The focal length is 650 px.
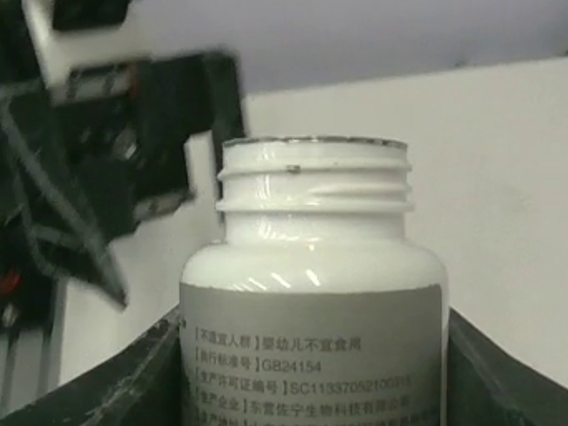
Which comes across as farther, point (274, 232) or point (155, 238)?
point (155, 238)

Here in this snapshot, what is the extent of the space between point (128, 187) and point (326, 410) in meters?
0.311

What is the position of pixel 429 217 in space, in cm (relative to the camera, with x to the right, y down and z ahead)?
(15.3, 0.5, 67.4)

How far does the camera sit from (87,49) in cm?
36.2

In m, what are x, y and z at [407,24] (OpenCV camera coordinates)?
(0.175, -0.264, 0.909)

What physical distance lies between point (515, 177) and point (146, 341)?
2.183 ft

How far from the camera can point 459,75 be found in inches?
34.26

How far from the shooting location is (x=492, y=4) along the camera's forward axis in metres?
0.908

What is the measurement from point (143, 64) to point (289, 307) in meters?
0.304

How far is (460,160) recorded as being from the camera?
739 mm

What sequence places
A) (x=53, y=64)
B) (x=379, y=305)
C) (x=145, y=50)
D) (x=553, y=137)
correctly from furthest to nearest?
(x=553, y=137)
(x=145, y=50)
(x=53, y=64)
(x=379, y=305)

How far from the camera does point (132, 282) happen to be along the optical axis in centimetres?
62.5

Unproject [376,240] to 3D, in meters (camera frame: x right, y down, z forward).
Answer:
(0.015, 0.005, 0.106)

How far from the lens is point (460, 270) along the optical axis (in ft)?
2.023

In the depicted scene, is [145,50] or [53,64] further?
[145,50]

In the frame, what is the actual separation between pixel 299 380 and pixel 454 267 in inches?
21.61

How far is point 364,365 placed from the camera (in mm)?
98

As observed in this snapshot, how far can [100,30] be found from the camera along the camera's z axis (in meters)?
0.364

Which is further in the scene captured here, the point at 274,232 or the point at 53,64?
the point at 53,64

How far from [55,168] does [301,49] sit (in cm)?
62.4

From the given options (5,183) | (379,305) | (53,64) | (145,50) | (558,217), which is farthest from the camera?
(558,217)

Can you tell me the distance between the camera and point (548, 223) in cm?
65.7

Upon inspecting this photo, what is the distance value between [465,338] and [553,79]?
32.99 inches
